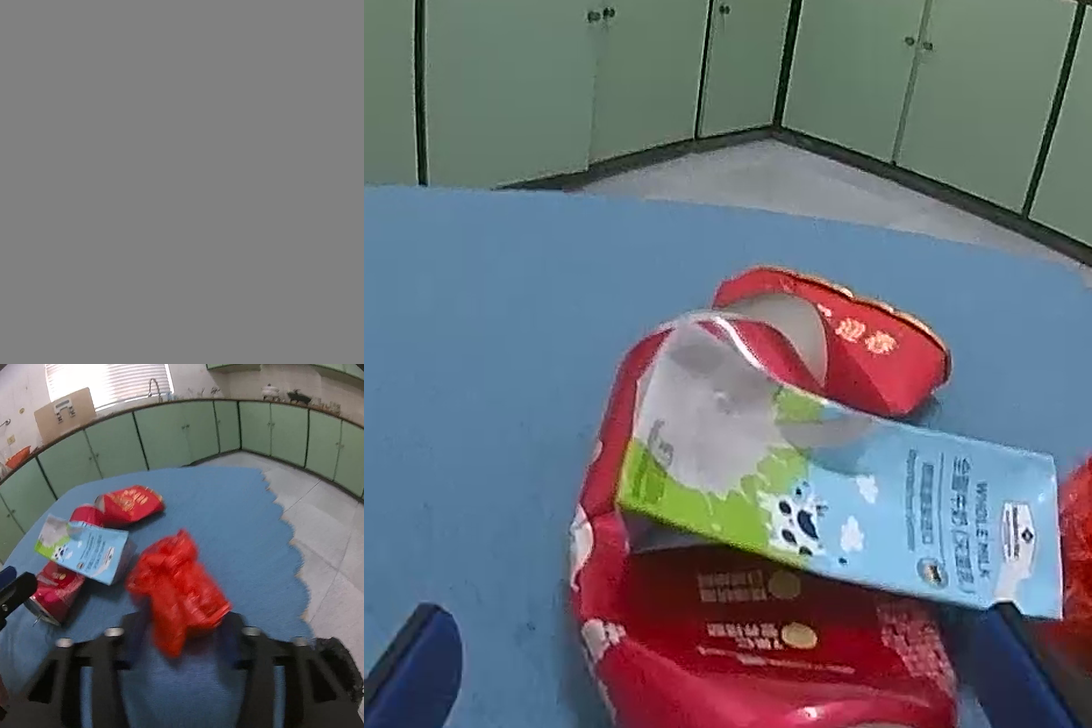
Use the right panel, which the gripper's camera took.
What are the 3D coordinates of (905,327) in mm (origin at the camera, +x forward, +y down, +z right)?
(271, -15, 69)

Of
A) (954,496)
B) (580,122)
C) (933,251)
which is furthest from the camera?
(580,122)

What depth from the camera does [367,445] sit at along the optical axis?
0.695 ft

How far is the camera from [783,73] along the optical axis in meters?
2.305

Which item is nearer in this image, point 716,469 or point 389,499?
point 716,469

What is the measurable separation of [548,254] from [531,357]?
8.8 cm

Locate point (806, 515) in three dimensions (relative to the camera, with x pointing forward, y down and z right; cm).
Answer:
(15.3, 3.3, 1.7)

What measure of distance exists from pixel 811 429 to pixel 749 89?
7.361 ft

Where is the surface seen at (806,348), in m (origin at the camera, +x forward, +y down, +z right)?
(0.218, -0.005, 0.024)

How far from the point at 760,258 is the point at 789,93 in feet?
7.172

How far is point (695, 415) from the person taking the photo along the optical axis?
0.506 feet

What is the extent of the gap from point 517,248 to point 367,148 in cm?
122.8

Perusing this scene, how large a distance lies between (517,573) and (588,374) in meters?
0.096

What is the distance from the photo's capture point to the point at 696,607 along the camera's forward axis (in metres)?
0.146

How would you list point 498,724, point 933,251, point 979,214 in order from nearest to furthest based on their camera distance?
point 498,724, point 933,251, point 979,214

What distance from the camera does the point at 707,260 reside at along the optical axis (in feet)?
1.140

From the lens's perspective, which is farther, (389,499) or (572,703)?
(389,499)

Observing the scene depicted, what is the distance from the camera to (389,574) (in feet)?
0.561

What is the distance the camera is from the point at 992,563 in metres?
0.161

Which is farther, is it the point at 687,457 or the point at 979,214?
the point at 979,214

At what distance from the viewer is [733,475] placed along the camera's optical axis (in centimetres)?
15.1

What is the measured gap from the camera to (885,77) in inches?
82.52

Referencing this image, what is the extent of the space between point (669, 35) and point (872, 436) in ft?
6.245
